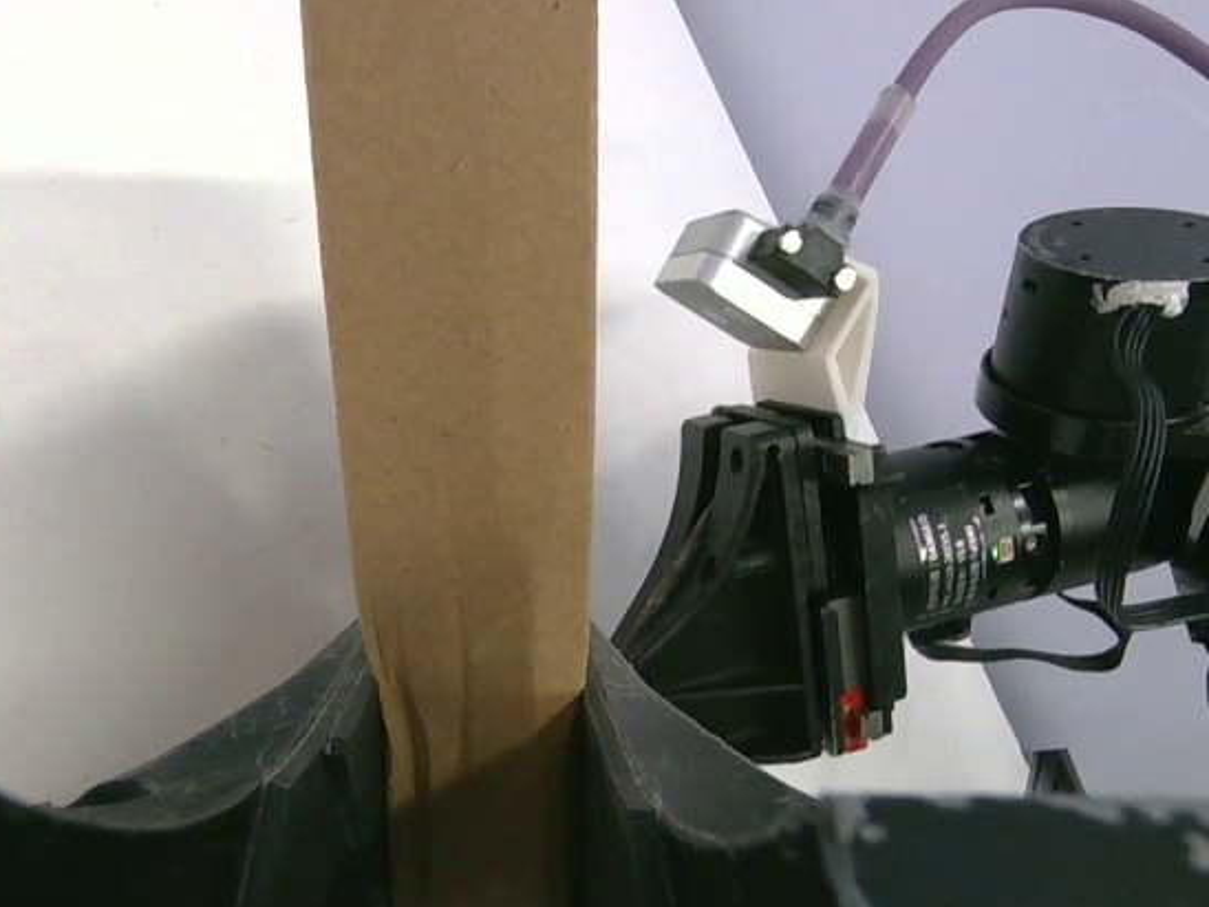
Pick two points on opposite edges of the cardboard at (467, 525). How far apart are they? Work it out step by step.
Physical size ≈ 2.8 cm
Edges: (351, 525), (590, 525)
Size in the image = 590 - 351 = 239 px
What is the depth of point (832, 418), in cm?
24.0
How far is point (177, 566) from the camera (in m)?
0.224
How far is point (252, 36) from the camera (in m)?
0.309
